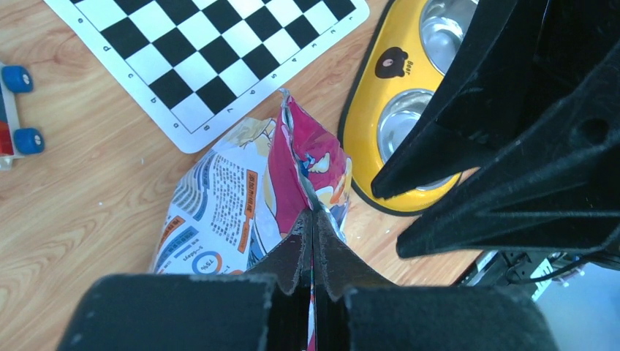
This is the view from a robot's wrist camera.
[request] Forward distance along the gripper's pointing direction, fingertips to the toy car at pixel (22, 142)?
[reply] ~143 mm
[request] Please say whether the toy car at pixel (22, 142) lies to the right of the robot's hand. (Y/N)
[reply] N
